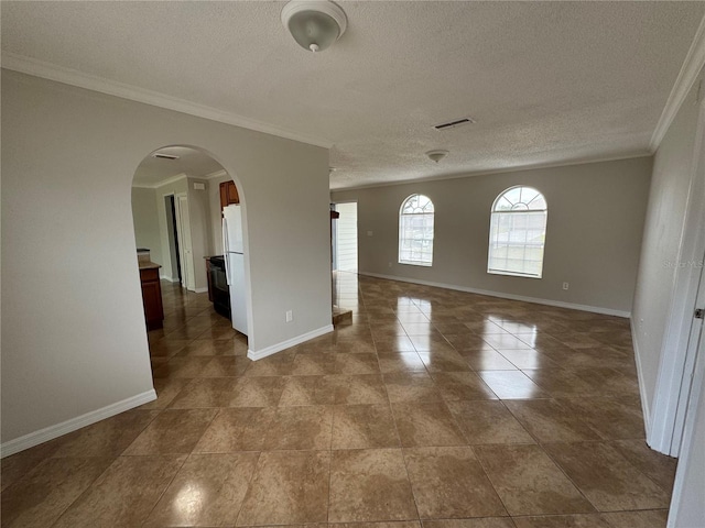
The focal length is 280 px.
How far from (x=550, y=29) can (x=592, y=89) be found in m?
1.01

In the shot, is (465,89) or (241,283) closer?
(465,89)

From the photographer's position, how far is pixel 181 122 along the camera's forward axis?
230 centimetres

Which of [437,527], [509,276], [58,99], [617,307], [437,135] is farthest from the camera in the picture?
[509,276]

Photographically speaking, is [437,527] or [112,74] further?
[112,74]

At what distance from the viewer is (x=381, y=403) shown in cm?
229

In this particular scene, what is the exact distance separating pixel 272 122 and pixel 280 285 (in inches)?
65.0

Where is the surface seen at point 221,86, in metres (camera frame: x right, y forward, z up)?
(-0.93, 2.02, 1.27)

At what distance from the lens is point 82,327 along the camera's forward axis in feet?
6.52

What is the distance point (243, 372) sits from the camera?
2766 mm

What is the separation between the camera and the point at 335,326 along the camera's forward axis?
13.0 feet

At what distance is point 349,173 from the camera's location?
559 centimetres

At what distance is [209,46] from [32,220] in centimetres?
154

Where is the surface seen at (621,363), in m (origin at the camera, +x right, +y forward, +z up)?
(2.78, 2.92, -1.03)

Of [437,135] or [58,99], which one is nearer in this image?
[58,99]

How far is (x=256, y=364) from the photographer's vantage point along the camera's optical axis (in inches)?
115

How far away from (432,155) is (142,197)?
6.94 metres

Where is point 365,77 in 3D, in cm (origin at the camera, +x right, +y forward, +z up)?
(9, 190, 125)

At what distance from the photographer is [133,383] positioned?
2240 mm

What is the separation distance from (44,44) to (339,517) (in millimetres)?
2953

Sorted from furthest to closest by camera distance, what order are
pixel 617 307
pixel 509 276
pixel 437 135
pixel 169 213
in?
pixel 169 213 > pixel 509 276 > pixel 617 307 > pixel 437 135

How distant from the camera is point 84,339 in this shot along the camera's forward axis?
2002 mm

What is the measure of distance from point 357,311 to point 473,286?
9.07 feet
